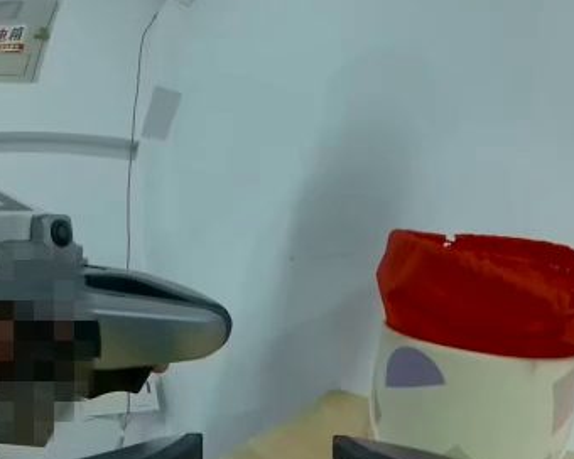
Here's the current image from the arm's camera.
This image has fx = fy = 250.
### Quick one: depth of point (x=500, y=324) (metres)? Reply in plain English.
In camera coordinates, point (x=500, y=324) has a depth of 0.115 m.

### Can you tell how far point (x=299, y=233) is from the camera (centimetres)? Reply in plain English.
Looking through the camera, point (x=299, y=233) is about 52.8 cm away.

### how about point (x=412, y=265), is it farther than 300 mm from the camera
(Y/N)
N.

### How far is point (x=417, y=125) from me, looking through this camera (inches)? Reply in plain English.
The camera sees point (x=417, y=125) at a depth of 15.7 in.

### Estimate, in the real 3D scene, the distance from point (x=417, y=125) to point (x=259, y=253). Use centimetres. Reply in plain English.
The straight-line distance between point (x=417, y=125) and point (x=259, y=253) is 40.3 cm.

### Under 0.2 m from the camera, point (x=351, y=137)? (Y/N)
N.

